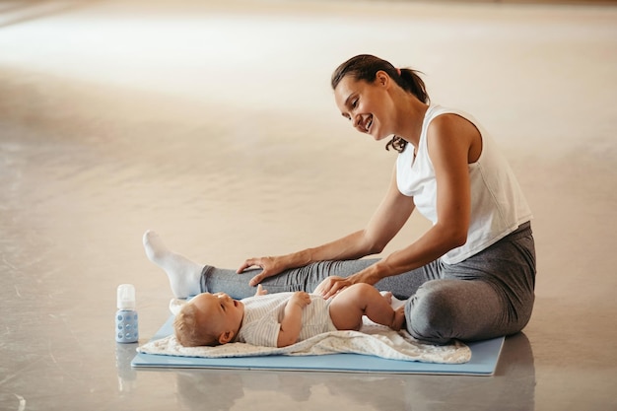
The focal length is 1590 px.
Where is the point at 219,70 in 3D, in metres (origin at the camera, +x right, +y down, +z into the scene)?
(-0.72, -1.09, 12.80)

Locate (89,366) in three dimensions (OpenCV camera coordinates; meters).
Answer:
(-0.62, 0.45, 4.48)

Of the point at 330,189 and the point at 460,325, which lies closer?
the point at 460,325

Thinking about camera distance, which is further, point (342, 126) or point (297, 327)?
point (342, 126)

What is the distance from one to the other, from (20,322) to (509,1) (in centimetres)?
1567

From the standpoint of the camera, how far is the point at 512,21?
17495mm

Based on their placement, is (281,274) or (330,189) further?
(330,189)

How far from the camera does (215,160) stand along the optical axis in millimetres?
8736

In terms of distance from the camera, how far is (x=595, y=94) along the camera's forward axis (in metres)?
11.1

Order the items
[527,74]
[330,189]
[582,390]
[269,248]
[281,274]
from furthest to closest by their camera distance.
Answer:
[527,74] → [330,189] → [269,248] → [281,274] → [582,390]

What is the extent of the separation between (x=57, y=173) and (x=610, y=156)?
2958mm

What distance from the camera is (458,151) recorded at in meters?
4.55

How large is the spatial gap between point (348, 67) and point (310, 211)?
2657mm

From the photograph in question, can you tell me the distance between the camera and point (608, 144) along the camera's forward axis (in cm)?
898

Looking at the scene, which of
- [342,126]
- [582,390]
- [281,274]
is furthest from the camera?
[342,126]

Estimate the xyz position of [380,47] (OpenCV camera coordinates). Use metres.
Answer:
(0.64, -1.40, 14.12)

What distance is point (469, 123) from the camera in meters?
4.62

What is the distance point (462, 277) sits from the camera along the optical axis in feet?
15.5

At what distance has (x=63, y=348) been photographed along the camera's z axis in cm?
472

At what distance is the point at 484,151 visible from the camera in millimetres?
4642

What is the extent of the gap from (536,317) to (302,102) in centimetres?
608

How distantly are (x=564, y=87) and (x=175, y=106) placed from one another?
2.87m

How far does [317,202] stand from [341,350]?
2995mm
